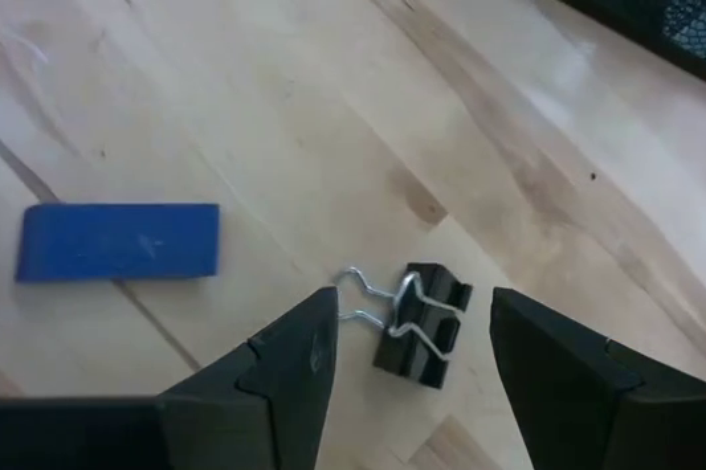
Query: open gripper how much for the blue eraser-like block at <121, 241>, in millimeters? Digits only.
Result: 20
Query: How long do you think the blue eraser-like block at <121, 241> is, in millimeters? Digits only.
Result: 49
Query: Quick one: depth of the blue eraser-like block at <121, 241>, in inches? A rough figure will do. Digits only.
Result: 4
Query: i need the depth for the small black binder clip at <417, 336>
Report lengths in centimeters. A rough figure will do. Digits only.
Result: 12
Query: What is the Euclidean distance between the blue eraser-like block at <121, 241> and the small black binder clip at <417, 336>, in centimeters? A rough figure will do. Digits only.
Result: 8
